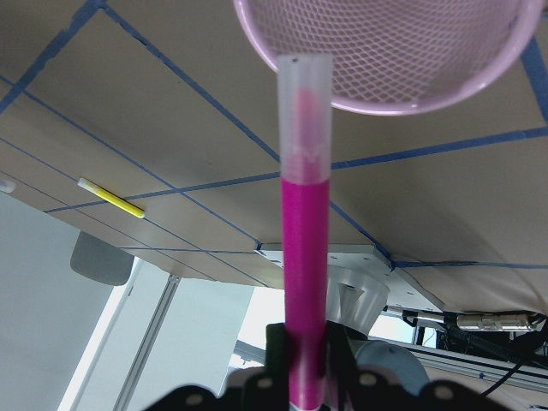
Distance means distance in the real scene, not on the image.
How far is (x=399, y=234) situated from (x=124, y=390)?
46.74 inches

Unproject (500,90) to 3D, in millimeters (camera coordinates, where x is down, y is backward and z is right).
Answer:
(-73, -252, 142)

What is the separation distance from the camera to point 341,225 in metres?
0.53

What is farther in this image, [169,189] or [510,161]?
[169,189]

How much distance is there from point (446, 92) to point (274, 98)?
8.18 inches

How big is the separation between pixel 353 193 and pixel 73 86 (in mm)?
320

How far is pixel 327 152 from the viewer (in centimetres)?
11.5

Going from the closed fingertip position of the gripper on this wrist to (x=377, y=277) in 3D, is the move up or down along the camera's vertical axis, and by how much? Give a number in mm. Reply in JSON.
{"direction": "down", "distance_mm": 59}

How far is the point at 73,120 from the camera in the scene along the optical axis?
19.56 inches

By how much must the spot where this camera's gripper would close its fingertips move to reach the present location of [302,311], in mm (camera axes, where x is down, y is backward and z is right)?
(-22, 26, -3)

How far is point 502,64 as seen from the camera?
120mm

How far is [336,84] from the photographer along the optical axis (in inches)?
6.43

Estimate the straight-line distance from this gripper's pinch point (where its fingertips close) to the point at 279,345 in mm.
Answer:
25

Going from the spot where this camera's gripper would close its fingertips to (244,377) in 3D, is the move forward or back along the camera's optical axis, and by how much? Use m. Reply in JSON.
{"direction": "back", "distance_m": 0.037}

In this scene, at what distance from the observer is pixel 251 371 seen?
125 millimetres

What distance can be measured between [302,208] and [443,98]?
0.07 m

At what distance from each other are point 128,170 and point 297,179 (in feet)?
1.75

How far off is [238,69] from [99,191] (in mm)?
504

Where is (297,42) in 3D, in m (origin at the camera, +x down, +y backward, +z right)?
(-0.064, -0.156, 0.008)

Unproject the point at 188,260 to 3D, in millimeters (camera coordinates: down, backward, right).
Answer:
(150, -1081, -236)

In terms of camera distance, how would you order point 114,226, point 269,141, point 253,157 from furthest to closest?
point 114,226, point 253,157, point 269,141

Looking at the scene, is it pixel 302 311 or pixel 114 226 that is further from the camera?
pixel 114 226

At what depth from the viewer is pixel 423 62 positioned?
15.4 centimetres

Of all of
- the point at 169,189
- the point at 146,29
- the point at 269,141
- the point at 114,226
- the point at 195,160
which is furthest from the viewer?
the point at 114,226

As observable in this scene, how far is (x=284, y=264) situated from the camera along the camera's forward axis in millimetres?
134

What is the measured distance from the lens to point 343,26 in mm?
170
